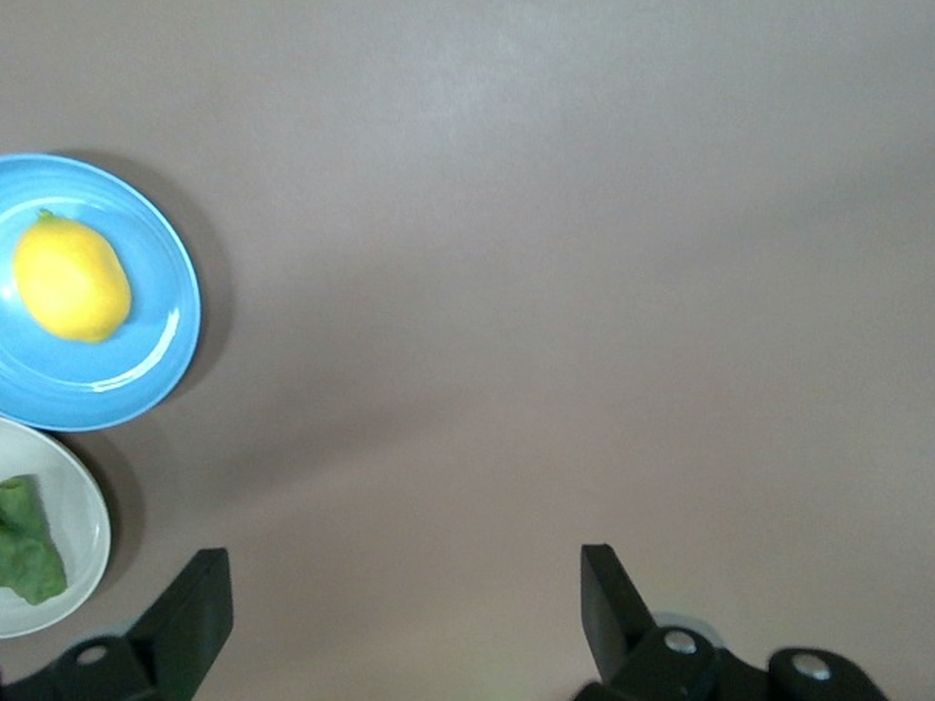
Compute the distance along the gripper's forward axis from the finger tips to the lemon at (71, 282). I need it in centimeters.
About 22.7 centimeters
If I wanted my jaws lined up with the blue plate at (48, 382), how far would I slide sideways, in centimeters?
28.9 centimeters to the left
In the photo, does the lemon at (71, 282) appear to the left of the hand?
Yes
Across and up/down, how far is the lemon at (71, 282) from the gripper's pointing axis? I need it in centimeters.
22.8 centimeters to the left, 7.0 centimeters up
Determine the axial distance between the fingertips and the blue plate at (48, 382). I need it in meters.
About 0.288 meters
